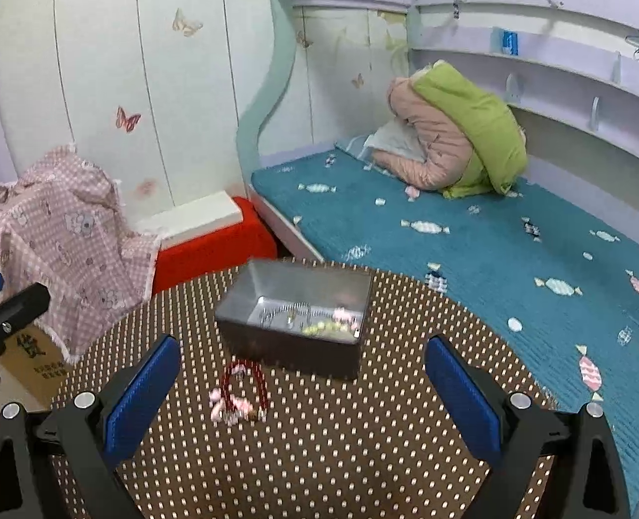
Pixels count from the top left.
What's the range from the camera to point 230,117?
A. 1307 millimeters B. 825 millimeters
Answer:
A.
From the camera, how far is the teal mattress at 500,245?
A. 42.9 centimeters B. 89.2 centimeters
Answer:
B.
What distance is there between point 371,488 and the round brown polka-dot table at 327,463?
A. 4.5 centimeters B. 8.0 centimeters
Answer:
A.
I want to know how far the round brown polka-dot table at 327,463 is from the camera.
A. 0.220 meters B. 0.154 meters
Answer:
A.
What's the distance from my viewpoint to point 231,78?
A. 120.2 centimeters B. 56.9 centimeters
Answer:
A.
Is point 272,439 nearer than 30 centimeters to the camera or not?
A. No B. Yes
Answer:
B.
